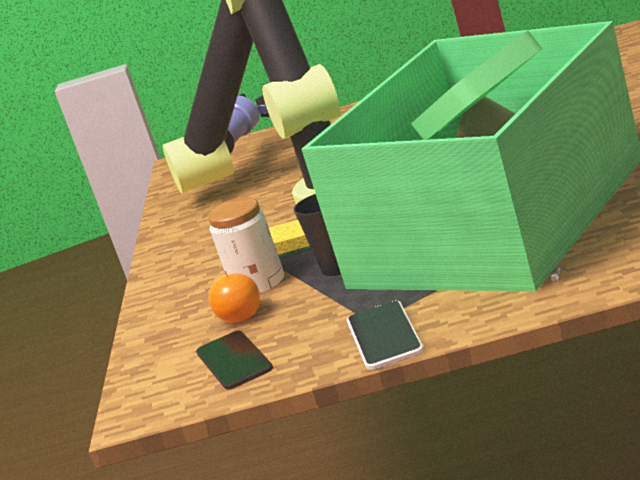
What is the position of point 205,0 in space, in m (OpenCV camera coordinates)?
(-0.374, -0.782, 4.623)

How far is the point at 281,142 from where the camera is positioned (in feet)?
8.823

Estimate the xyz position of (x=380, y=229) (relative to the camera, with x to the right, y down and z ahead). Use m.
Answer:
(0.082, -0.014, 1.927)

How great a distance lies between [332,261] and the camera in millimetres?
2053

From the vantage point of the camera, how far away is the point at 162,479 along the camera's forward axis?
322.6 centimetres

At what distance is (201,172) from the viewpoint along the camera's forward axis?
2442mm

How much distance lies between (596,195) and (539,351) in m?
1.307

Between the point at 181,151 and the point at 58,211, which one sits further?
the point at 58,211

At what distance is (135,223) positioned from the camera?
4.129 metres

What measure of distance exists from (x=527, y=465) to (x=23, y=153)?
2394 millimetres

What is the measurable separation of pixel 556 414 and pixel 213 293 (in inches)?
48.42

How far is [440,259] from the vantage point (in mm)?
1897

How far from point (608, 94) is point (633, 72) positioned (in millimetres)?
476

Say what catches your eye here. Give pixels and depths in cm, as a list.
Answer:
- tray (476, 85): 192.7 cm

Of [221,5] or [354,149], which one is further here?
[221,5]

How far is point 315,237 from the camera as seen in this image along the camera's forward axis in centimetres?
203.7

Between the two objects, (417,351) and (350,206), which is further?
(350,206)

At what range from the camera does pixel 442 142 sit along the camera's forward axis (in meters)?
1.802
